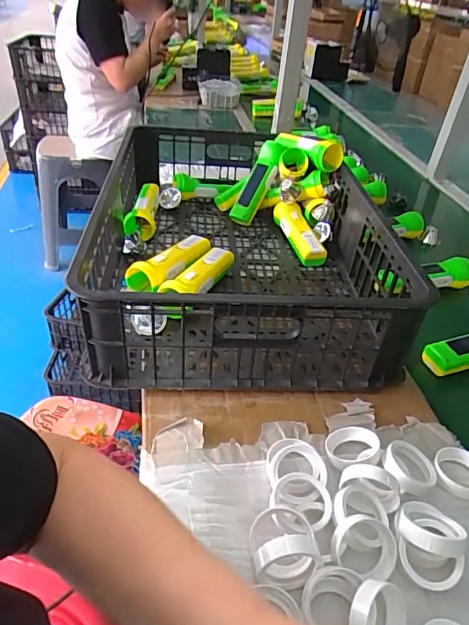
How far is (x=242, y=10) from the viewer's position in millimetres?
1361

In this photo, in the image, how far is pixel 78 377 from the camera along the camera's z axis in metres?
1.400

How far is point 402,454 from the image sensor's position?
0.455 metres

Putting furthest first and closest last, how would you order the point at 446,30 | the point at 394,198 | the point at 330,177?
1. the point at 446,30
2. the point at 394,198
3. the point at 330,177

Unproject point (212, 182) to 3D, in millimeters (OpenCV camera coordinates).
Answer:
(-40, -240, 841)

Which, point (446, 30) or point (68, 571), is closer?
point (68, 571)

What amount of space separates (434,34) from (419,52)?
79mm

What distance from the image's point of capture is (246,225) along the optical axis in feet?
2.624

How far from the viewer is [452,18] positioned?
174.1 centimetres

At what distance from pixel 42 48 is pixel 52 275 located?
2.507 ft

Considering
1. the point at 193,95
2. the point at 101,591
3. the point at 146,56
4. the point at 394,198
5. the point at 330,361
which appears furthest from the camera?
the point at 193,95

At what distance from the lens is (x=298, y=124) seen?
1187 mm

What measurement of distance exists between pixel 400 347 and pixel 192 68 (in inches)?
36.88

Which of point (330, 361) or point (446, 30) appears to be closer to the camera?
point (330, 361)

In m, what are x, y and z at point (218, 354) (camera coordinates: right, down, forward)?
(-0.020, 0.052, 0.567)

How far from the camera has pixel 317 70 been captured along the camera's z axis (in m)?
1.344

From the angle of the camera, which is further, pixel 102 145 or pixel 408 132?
pixel 102 145

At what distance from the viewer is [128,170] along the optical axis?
76.5 cm

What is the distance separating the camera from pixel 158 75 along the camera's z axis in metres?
1.165

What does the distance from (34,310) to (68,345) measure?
1.633 feet

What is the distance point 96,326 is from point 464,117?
0.873m

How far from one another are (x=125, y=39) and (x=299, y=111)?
1.482 ft

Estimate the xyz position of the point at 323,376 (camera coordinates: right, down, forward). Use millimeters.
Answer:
(106, 76, 543)
